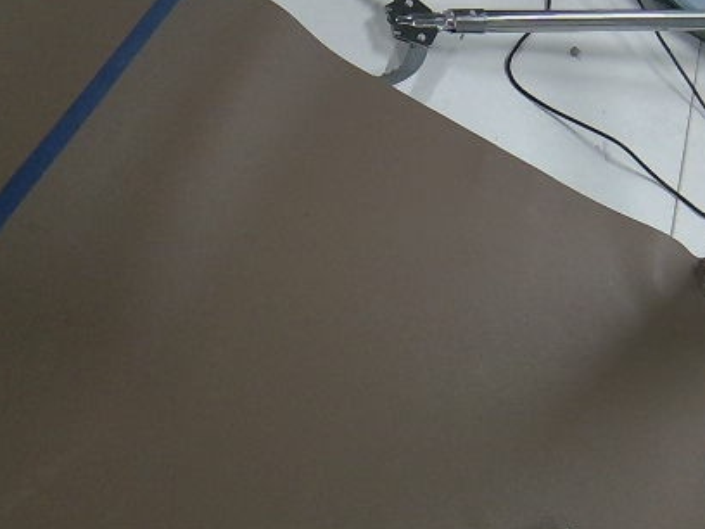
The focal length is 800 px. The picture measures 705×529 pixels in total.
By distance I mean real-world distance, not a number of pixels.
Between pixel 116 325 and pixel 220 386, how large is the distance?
2.06 inches

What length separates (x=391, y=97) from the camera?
1.606 ft

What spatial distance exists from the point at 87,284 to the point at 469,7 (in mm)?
482

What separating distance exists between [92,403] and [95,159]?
124 mm

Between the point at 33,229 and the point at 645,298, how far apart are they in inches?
13.40

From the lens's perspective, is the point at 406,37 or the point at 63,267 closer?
the point at 63,267

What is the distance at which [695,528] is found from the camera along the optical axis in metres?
0.413

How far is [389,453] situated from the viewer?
1.238 feet

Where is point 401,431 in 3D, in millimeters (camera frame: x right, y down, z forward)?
(24, 81, 385)

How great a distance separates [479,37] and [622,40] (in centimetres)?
17.3

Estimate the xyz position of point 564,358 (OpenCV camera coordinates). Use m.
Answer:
(0.118, 0.052, 0.439)

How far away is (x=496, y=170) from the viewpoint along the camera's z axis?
0.490 metres

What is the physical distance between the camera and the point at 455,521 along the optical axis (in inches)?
14.61

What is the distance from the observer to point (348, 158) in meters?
0.456

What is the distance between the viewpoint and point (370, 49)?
65.7 centimetres

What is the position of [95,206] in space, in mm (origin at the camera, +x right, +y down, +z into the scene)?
(-119, -27, 391)

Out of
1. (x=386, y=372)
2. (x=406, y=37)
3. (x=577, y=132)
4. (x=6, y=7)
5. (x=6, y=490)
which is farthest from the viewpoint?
(x=577, y=132)

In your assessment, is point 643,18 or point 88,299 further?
point 643,18

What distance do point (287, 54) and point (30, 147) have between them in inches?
6.11

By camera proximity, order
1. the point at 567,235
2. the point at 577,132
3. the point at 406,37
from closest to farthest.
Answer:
the point at 567,235 → the point at 406,37 → the point at 577,132

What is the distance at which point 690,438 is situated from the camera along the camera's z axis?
1.448ft

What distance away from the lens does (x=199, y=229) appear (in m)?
0.404

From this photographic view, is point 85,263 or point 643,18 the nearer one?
point 85,263
